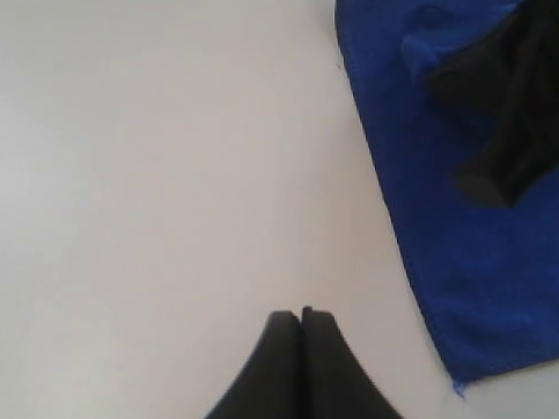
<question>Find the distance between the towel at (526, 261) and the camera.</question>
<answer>~331mm.</answer>
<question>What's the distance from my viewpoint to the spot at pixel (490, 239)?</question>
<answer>~336mm.</answer>
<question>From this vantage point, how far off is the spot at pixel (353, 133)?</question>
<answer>~369mm.</answer>
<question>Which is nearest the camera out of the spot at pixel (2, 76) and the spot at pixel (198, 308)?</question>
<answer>The spot at pixel (198, 308).</answer>
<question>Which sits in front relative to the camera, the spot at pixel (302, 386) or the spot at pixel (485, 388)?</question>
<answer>The spot at pixel (302, 386).</answer>
